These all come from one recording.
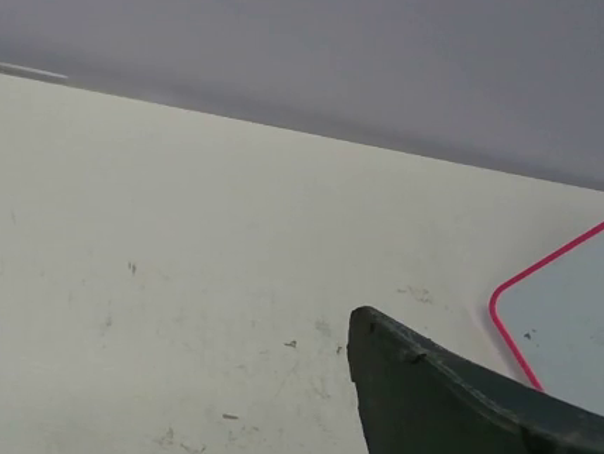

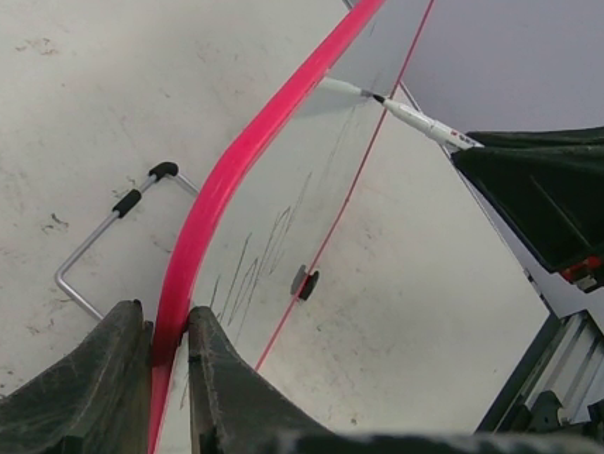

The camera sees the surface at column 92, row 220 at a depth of 0.43 m.
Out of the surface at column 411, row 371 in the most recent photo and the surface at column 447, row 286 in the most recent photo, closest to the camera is the surface at column 411, row 371 in the most recent photo.
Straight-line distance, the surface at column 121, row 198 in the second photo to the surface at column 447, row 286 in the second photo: 0.41 m.
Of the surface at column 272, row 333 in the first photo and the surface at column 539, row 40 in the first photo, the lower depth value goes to the surface at column 272, row 333 in the first photo.
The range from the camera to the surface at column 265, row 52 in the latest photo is 0.68 m.
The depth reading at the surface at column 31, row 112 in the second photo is 0.43 m.
